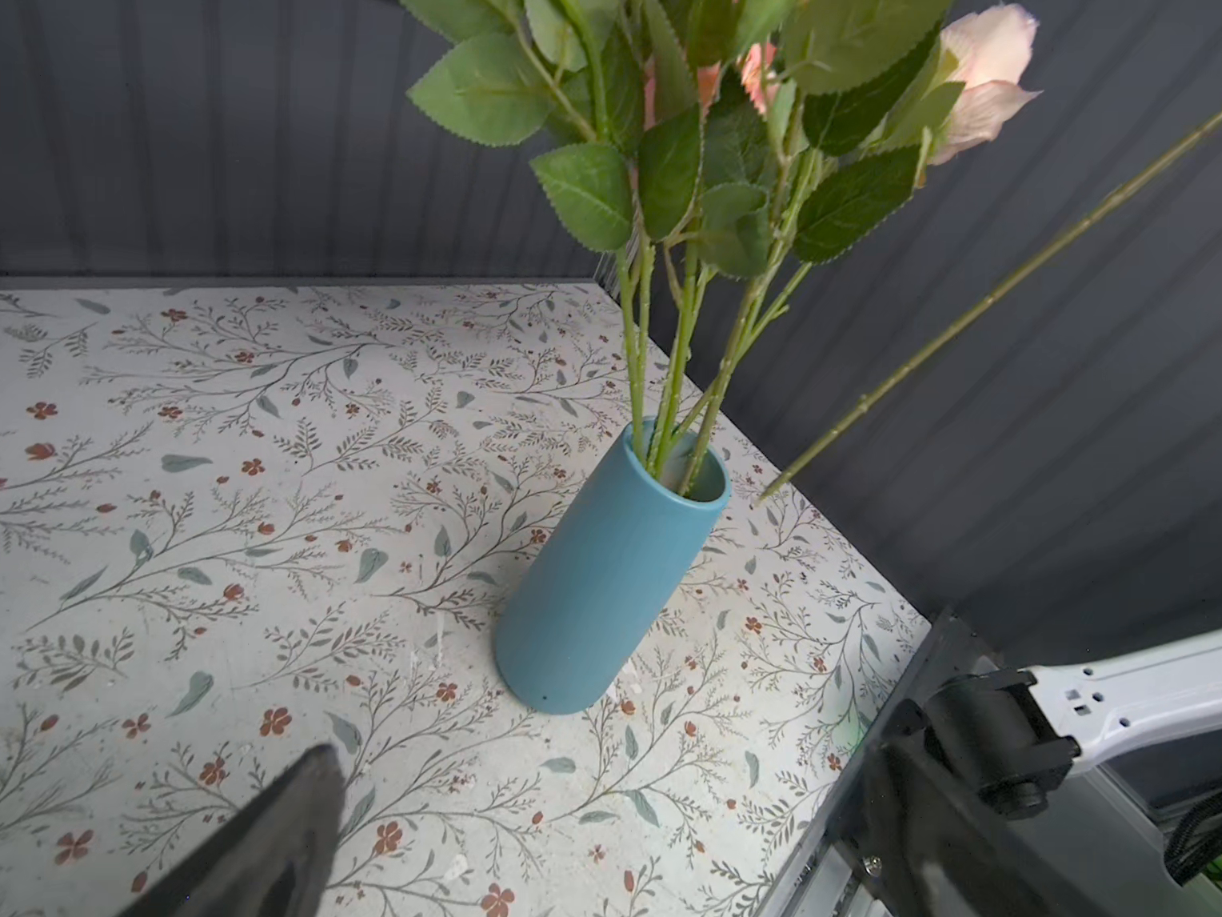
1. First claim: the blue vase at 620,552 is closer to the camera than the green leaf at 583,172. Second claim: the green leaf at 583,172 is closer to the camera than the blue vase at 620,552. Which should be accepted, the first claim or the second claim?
The second claim.
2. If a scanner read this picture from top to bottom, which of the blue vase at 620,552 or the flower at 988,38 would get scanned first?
The flower.
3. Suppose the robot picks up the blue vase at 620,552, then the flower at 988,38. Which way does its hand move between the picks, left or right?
Right.
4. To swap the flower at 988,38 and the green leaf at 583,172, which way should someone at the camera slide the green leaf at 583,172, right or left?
Right.
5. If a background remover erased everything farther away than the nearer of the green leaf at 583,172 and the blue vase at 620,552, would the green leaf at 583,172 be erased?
No.
